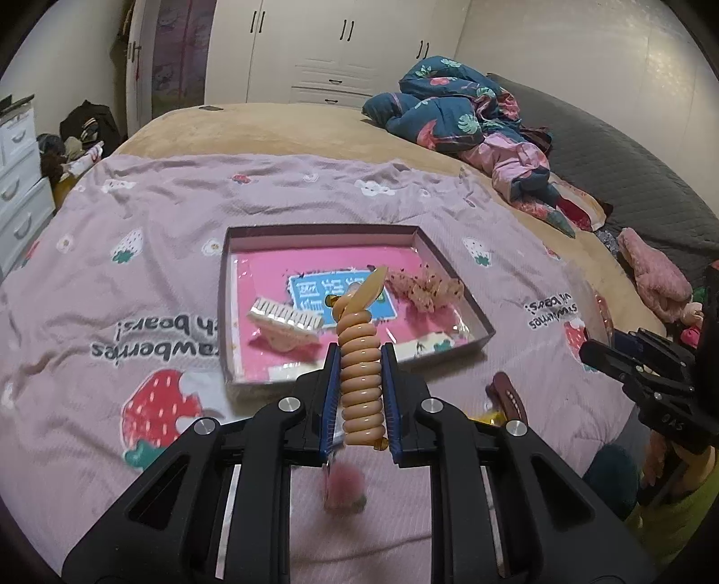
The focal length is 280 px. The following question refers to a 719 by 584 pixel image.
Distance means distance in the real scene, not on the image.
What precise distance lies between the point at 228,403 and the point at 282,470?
202mm

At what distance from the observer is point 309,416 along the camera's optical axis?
77 millimetres

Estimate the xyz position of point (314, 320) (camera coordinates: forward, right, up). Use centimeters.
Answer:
(26.4, -4.3, -3.2)

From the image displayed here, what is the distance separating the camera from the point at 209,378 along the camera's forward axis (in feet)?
0.751

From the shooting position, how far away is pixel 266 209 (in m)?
0.423

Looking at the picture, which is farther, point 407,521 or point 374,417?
point 407,521

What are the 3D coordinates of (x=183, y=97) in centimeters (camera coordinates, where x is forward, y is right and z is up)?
(215.3, -203.7, 219.6)

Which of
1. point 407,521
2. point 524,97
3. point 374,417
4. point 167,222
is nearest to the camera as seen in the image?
point 374,417

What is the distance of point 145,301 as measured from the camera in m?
0.253

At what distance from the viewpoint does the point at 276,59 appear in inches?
67.50

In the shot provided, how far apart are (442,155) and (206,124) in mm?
993

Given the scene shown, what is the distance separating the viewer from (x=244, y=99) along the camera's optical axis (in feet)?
6.217

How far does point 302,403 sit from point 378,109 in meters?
1.447

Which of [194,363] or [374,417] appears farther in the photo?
[194,363]

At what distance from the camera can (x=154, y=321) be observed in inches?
9.50

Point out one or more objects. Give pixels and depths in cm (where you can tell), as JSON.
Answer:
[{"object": "pink pom-pom", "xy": [343, 484], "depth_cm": 16.7}, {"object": "dotted pink scrunchie", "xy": [427, 289], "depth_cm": 35.1}, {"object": "peach spiral hair tie", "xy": [359, 373]}, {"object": "shallow pink-lined box", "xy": [226, 314], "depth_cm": 27.0}]

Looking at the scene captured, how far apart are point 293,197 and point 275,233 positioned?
0.133 m

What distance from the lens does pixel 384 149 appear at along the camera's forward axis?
907 mm
